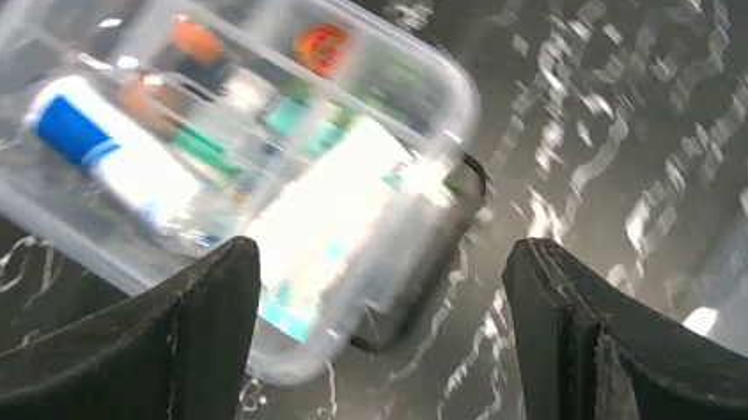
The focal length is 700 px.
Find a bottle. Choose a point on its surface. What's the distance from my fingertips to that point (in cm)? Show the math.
Where the fingertips would meet: pixel (385, 250), depth: about 14.9 cm
Bottle: pixel (183, 210), depth: about 30.2 cm
Forward = object depth - fingertip depth = 30.2 - 14.9 = 15.3 cm
Right of the fingertips: about -9.6 cm
Down from the fingertips: about 0.0 cm
Straight-line distance = sqrt(forward^2 + right^2 + down^2) = sqrt(15.3^2 + (-9.6)^2 + 0.0^2) = 18.1 cm
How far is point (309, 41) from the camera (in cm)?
32.6
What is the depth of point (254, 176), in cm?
31.8
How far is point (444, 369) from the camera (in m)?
0.414
